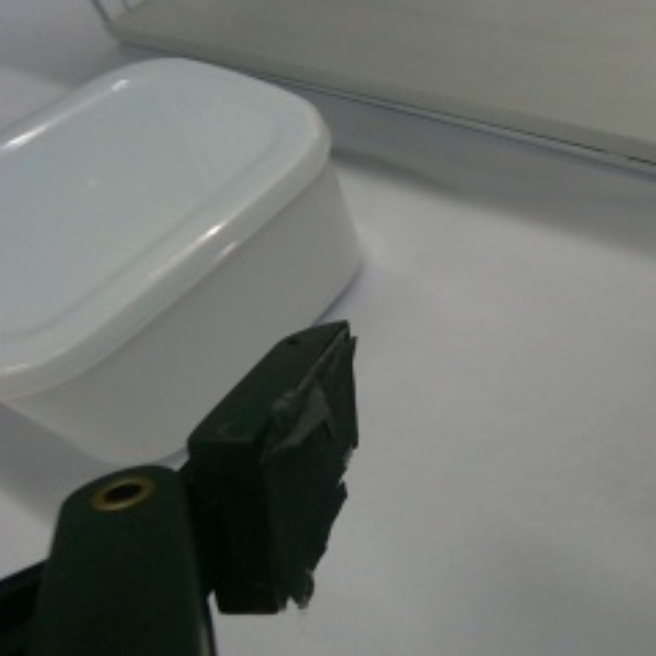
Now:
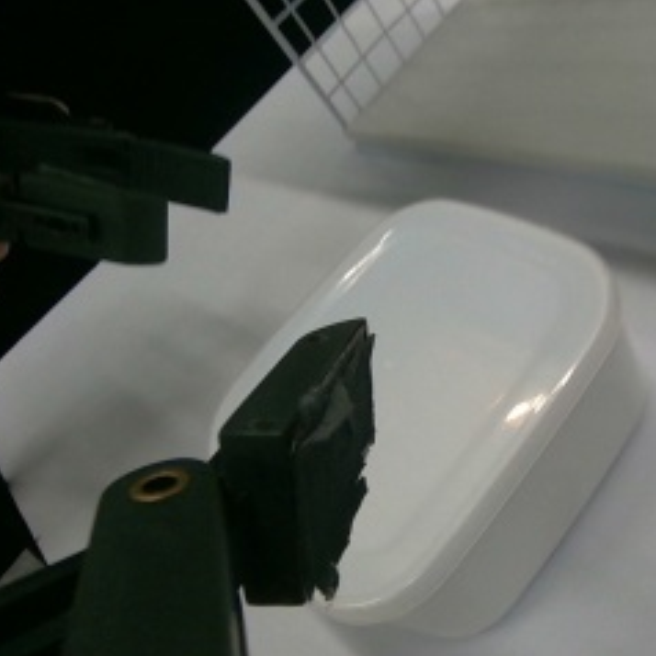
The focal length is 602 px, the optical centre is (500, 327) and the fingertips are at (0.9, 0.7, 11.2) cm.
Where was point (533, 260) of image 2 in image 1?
[254, 106]
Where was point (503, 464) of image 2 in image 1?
[180, 257]
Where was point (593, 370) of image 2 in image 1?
[295, 191]
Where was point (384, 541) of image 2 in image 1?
[37, 323]
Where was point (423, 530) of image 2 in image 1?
[86, 310]
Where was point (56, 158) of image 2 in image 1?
out of view
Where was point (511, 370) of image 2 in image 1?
[207, 187]
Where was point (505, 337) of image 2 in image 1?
[212, 163]
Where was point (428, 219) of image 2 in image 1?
[162, 70]
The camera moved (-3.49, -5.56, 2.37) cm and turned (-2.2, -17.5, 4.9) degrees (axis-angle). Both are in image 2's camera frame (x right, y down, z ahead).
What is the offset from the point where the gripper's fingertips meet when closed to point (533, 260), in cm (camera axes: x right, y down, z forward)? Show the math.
Same point in image 1: (254, 106)
Lens distortion: small
Without the rotation = (254, 106) rotated by (2.2, 17.5, -4.9) degrees = (431, 110)
Shift in y = 110 - 260 = -150 px
Pixels from centre = 110 - 327 = -217 px
Depth = (focal length * move down - pixels from centre * move ahead) / shift = (602 * (-5.56) - (-217) * 2.37) / (-150) = (-3347.12 - (-514.29)) / (-150) = -2832.83 / (-150) = 18.9 cm
Right of the camera = (x - centre x) * depth / focal length = (533 - 500) * 18.9 / 602 = 1.0 cm
Down from the camera = (y - centre y) * depth / focal length = (260 - 327) * 18.9 / 602 = -2.1 cm
From the fingertips = (right, down, depth) - fingertips = (1.0, -2.1, 18.9) - (0.9, 0.7, 11.2) = (0.1, -2.8, 7.7) cm
Between the fingers? no
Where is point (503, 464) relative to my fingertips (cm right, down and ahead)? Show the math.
Same point in image 1: (180, 257)
Lens distortion: small
Without the rotation = (180, 257) rotated by (2.2, 17.5, -4.9) degrees = (382, 259)
Shift in y = 259 - 464 = -205 px
Pixels from centre = 259 - 327 = -68 px
Depth = (focal length * move down - pixels from centre * move ahead) / shift = (602 * (-5.56) - (-68) * 2.37) / (-205) = (-3347.12 - (-161.16)) / (-205) = -3185.96 / (-205) = 15.5 cm
Right of the camera = (x - centre x) * depth / focal length = (503 - 500) * 15.5 / 602 = 0.1 cm
Down from the camera = (y - centre y) * depth / focal length = (464 - 327) * 15.5 / 602 = 3.5 cm
From the fingertips = (right, down, depth) - fingertips = (0.1, 3.5, 15.5) - (0.9, 0.7, 11.2) = (-0.8, 2.8, 4.3) cm
Between the fingers? no
